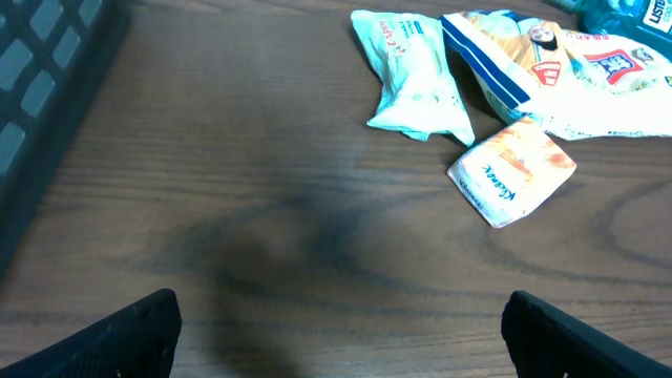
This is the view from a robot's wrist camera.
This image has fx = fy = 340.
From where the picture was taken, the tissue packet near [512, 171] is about 235 mm away.
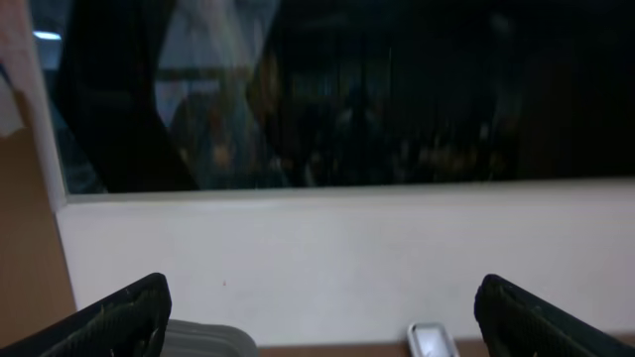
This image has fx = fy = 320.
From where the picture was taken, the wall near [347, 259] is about 727 mm away.
